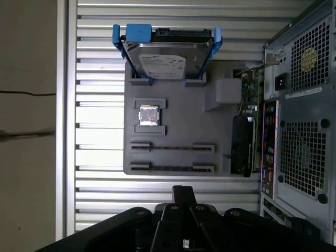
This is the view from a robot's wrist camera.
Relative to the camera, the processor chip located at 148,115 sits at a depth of 35.7 cm.
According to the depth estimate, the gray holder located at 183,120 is 36.8 cm from the camera.
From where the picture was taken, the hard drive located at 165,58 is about 25.8 cm away.
